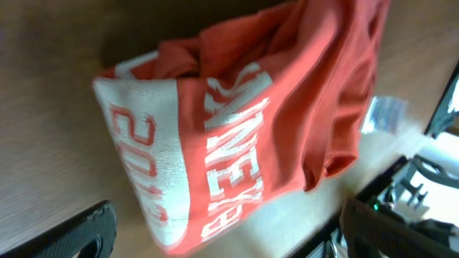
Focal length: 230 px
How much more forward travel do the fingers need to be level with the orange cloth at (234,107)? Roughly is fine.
Approx. 5 cm
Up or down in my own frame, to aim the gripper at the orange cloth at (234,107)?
Up
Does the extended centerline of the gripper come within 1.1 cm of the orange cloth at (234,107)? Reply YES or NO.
NO
